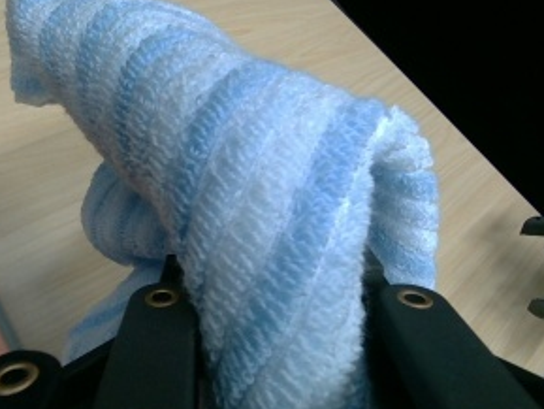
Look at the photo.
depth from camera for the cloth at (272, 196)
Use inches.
2.8 in.
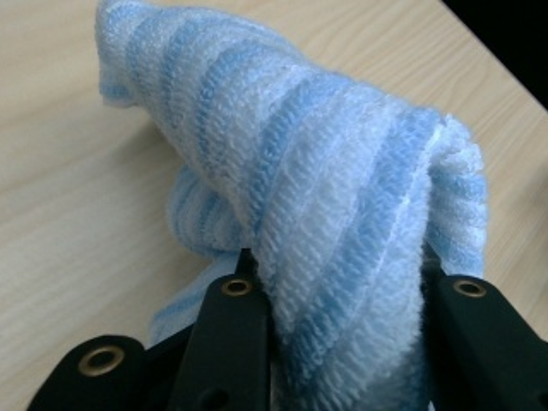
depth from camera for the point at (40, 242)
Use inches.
7.6 in.
